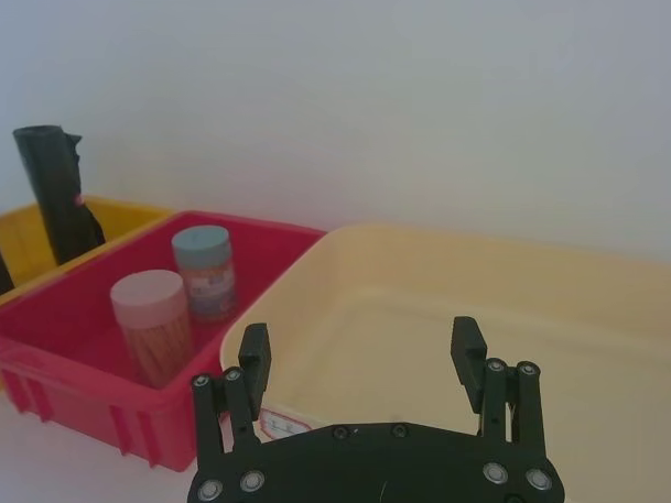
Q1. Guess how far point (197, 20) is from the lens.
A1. 43 centimetres

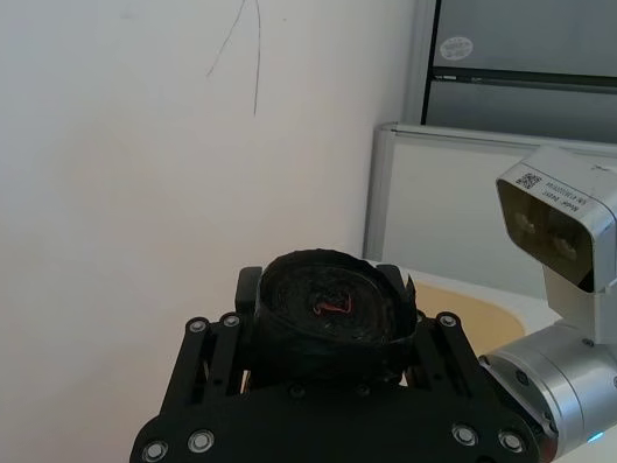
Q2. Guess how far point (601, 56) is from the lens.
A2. 105 centimetres

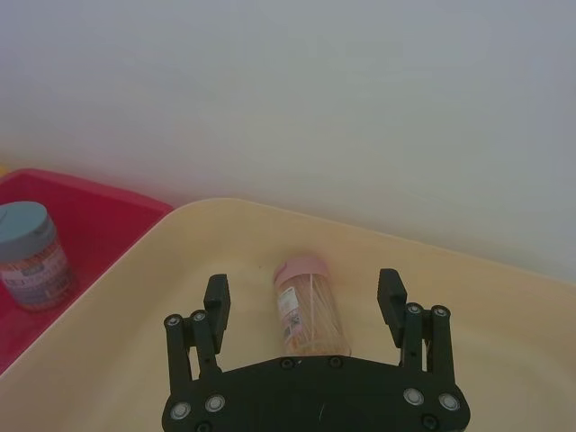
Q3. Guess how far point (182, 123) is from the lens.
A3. 31 centimetres

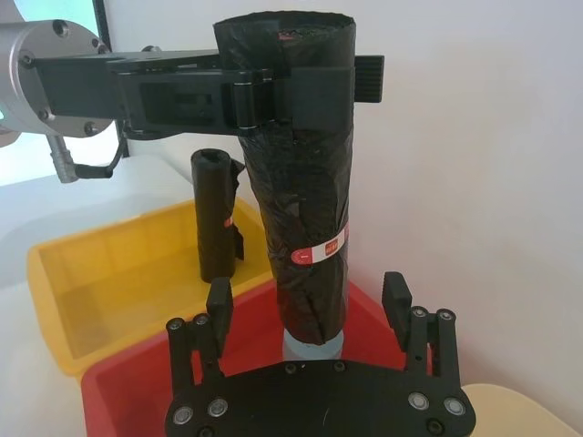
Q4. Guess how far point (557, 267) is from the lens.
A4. 25 centimetres

